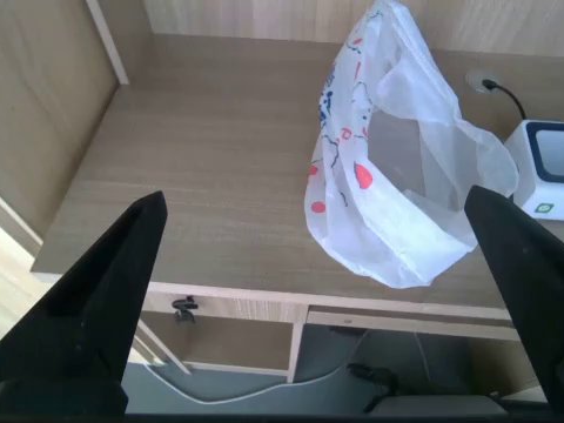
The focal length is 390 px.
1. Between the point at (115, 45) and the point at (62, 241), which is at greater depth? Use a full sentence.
Checking the point at (115, 45) against the point at (62, 241), the farther from the camera turns out to be the point at (115, 45).
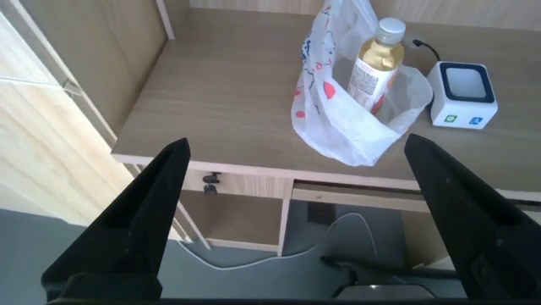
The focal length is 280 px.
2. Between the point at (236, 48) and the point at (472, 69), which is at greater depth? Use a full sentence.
Checking the point at (236, 48) against the point at (472, 69), the farther from the camera turns out to be the point at (236, 48).
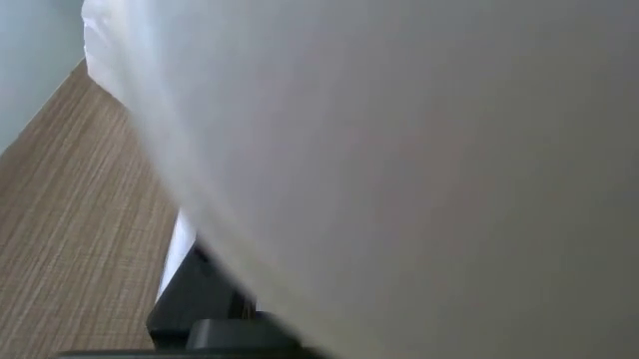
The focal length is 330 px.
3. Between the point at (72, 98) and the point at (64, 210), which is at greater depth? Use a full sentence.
Checking the point at (72, 98) against the point at (64, 210), the farther from the camera turns out to be the point at (72, 98).
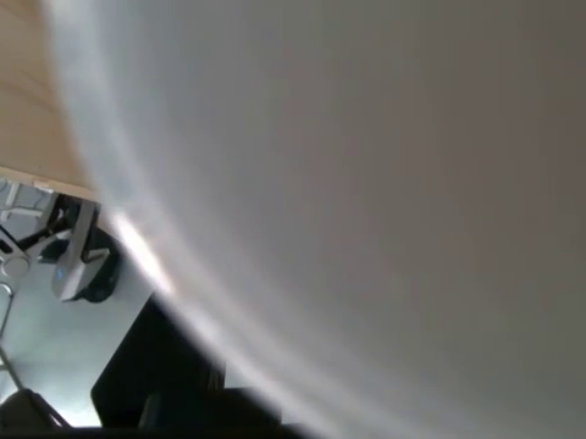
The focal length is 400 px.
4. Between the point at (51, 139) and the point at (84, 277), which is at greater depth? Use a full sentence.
Checking the point at (51, 139) against the point at (84, 277), the farther from the camera turns out to be the point at (84, 277).
